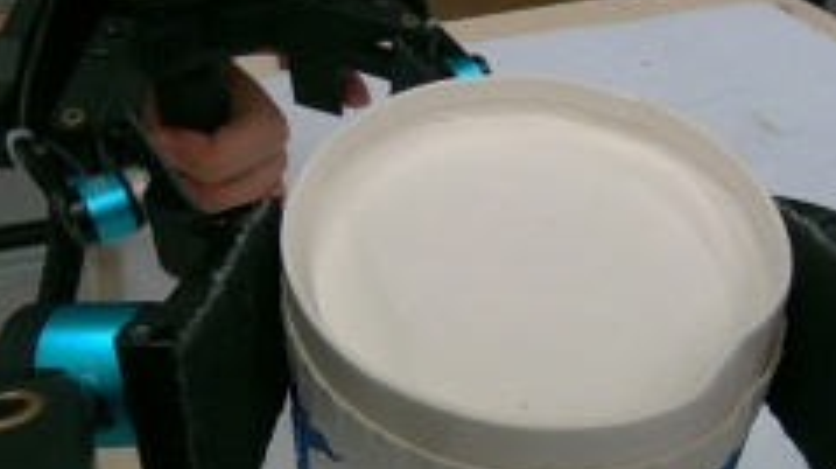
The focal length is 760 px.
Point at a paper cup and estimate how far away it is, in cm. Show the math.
Location: (536, 264)
Edges: (295, 395), (760, 395)
Size in the image = 760 - 295 = 465 px
Physical size ≈ 5.3 cm
Depth = focal length * physical size / size in the image = 760 * 5.3 / 465 = 8.7 cm
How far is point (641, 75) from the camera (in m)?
0.52
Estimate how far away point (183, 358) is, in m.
0.07
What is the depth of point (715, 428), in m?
0.08
